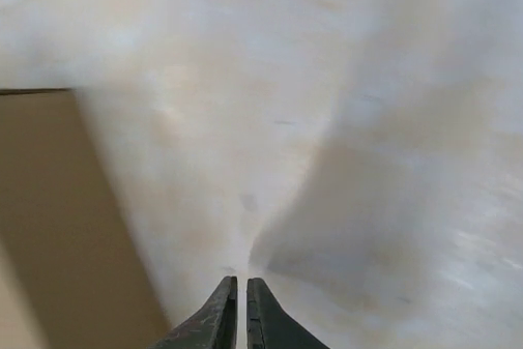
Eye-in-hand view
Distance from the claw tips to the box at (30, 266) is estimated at 0.070 meters.
